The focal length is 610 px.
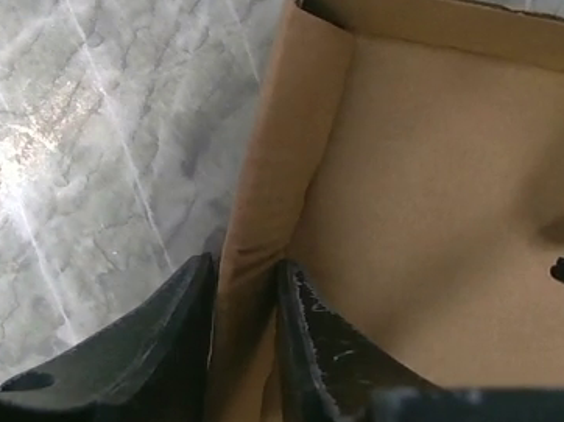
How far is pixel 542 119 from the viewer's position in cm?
14.5

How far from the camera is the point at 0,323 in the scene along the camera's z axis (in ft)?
0.489

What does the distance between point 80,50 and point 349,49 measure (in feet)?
0.203

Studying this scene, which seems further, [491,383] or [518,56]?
[491,383]

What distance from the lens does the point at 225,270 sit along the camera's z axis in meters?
0.123

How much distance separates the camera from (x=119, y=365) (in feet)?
0.267

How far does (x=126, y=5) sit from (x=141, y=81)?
0.057ft

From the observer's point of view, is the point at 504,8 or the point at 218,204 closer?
the point at 504,8

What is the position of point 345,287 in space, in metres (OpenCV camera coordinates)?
(0.016, 0.019, 0.155)

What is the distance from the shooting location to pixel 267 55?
144mm

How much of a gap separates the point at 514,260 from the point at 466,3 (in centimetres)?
6.5

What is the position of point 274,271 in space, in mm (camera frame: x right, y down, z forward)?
(-2, 14, 141)

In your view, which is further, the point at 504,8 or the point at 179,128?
the point at 179,128

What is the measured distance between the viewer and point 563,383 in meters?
0.159

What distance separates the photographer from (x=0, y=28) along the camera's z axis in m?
0.135

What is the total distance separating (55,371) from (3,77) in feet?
0.280

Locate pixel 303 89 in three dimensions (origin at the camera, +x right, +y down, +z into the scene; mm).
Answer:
(4, -25, 126)

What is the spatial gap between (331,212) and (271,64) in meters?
0.048

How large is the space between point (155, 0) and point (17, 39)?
3.2cm

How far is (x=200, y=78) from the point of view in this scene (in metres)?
0.143

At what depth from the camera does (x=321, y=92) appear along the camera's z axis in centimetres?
13.4
